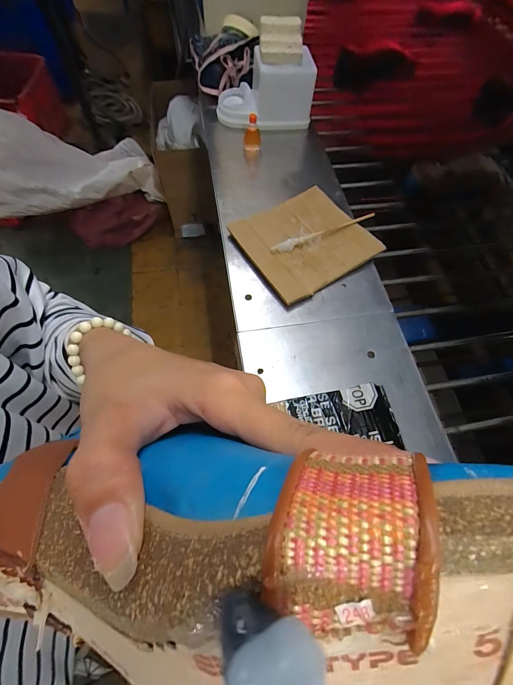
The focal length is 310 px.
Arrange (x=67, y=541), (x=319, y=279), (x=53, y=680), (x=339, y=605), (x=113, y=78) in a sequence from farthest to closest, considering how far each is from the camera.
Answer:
(x=113, y=78) → (x=319, y=279) → (x=53, y=680) → (x=67, y=541) → (x=339, y=605)

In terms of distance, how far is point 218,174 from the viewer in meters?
0.583

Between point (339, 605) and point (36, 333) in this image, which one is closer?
point (339, 605)

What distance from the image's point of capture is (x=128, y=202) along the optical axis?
1512mm

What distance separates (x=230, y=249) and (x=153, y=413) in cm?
43.2

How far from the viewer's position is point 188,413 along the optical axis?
0.429ft

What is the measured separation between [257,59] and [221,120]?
0.402 ft

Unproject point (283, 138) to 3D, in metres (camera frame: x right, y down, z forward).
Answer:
(0.057, -0.434, 0.658)

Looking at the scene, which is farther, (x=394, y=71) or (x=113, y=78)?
(x=113, y=78)

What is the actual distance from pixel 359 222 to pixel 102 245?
139.1 cm

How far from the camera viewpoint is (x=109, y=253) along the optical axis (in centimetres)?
152.9

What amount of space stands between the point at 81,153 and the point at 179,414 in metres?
1.809

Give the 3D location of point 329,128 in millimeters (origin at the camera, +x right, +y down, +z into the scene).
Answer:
(178, -519, 750)

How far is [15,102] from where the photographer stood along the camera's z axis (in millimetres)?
1452

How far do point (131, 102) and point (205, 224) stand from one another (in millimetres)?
1140

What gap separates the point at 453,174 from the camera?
0.599m

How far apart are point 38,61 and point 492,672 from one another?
90.47 inches

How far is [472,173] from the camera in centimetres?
59.7

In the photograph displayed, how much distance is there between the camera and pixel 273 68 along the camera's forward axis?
1.854ft

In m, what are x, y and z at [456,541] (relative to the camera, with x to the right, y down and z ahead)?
(0.037, 0.036, 0.056)

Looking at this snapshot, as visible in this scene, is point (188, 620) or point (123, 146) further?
point (123, 146)

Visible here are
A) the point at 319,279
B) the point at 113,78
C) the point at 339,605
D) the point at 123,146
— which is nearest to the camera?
the point at 339,605

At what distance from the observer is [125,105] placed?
6.260 feet
